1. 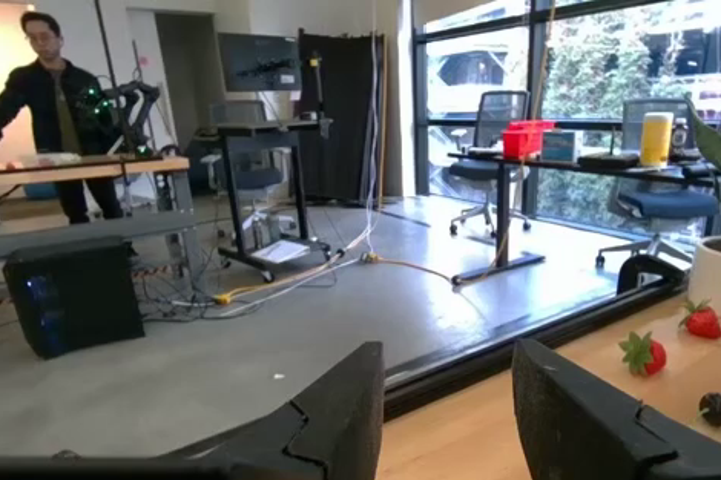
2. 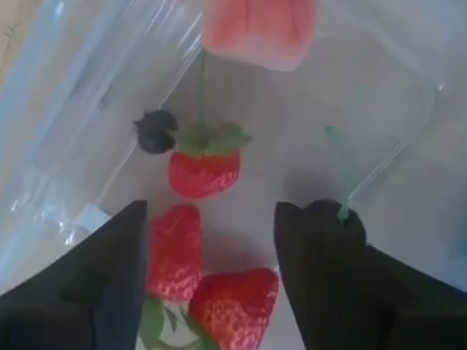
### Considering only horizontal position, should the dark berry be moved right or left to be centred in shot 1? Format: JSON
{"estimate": "left"}

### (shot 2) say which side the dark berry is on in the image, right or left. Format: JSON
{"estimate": "left"}

